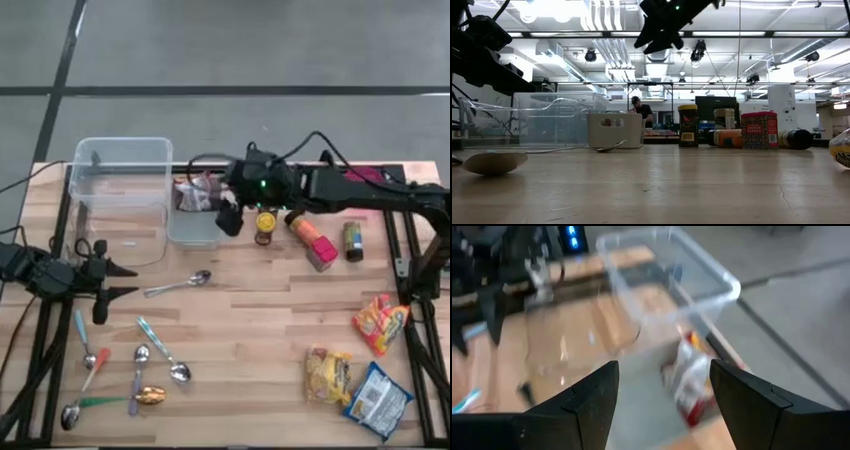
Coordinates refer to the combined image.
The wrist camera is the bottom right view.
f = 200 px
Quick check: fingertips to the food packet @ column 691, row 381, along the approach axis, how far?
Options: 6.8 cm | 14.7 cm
14.7 cm

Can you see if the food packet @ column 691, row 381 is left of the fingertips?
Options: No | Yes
No

